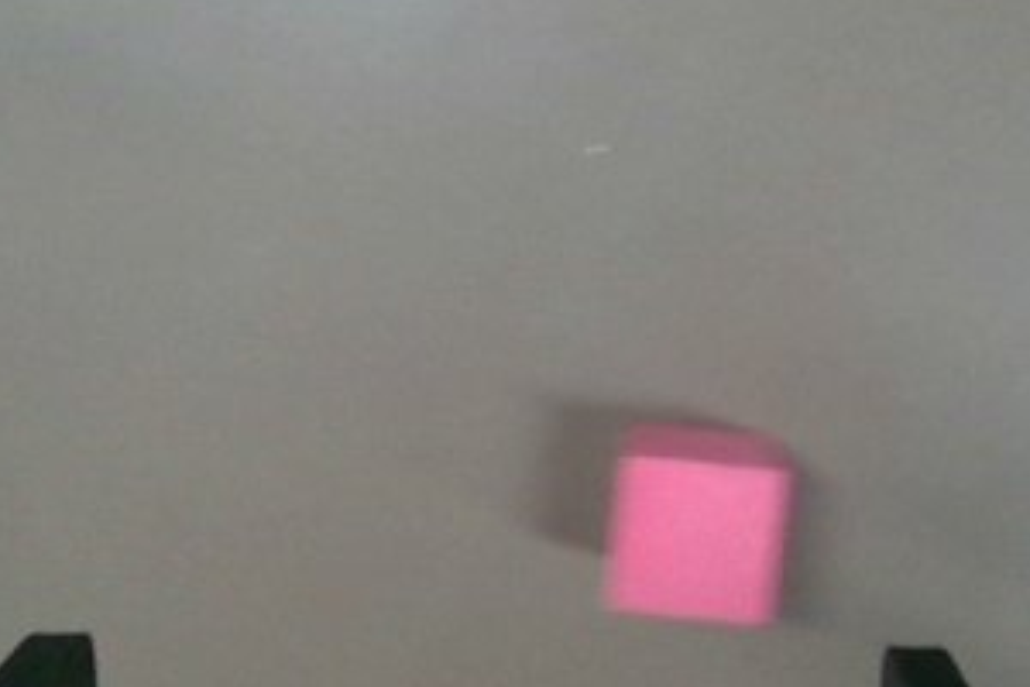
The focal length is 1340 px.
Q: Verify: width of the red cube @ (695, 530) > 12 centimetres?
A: nope
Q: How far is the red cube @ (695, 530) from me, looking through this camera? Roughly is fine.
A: ~49 centimetres
